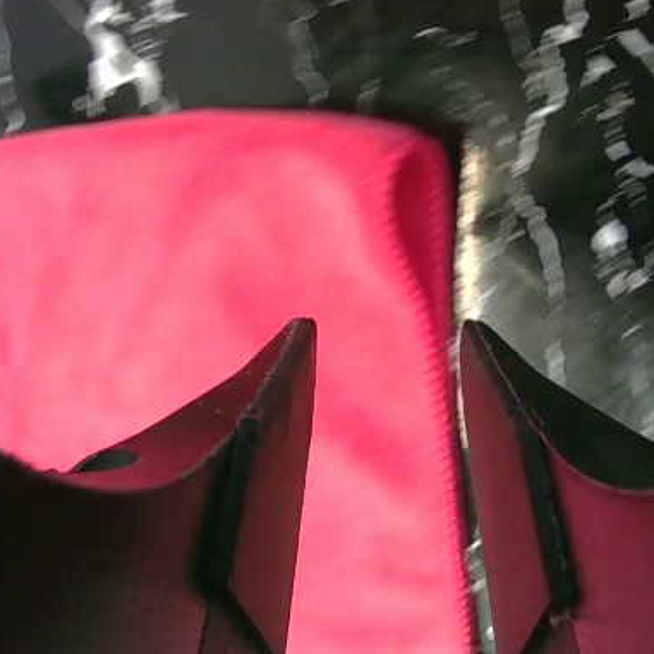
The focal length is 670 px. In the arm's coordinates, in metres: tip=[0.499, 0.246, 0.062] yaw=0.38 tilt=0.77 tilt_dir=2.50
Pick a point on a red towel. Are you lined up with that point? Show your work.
Red towel: at (72, 280)
Going straight down, the gripper lands at: (467, 280)
Gap right in the image ≈ -0.158 m
Gap up in the image ≈ -0.018 m
Image right, in the arm's axes = (cos(yaw), sin(yaw)) = (cos(0.38), sin(0.38)) = (0.929, 0.371)
Image up, in the arm's axes = (-sin(yaw), cos(yaw)) = (-0.371, 0.929)
Move = gap right · image right + gap up · image up = -0.158 · (0.929, 0.371) + (-0.018) · (-0.371, 0.929) = (-0.140, -0.075) m
Goal = tip + move = (0.499, 0.246) + (-0.140, -0.075) = (0.359, 0.171) m
Distance to move = √((-0.140)² + (-0.075)²) = 0.159 m
Lined up (within 0.02 m)? 0.159 ≥ 0.02, so no
